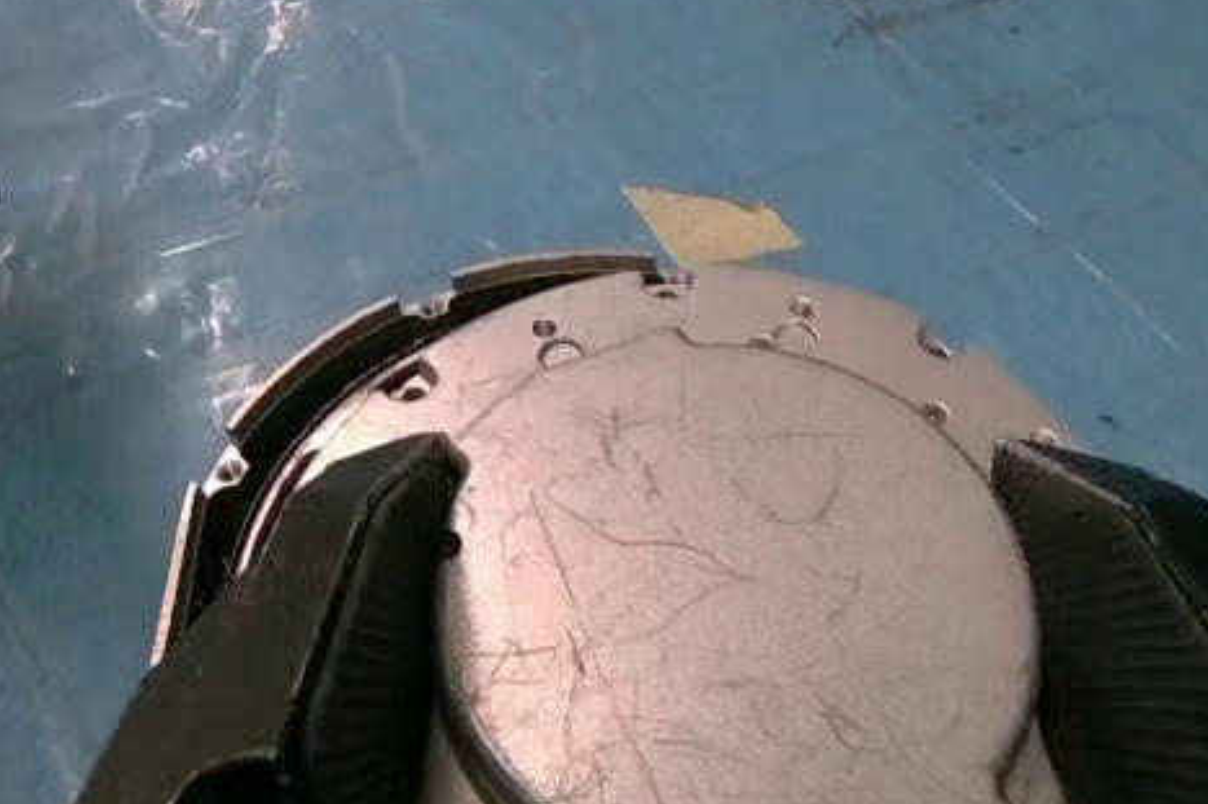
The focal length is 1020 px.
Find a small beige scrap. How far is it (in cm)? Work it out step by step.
Position in the image: (699, 228)
Endpoints: (648, 223), (799, 244)
Span in pixels = √((799 − 648)² + (244 − 223)²) = 152 px
True span ≈ 2.9 cm
Depth = focal length × true span / span in pixels = 1020 × 2.9 / 152 = 19.5 cm
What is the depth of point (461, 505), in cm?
9.7
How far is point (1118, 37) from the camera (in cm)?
24.1
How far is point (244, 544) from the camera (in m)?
0.12
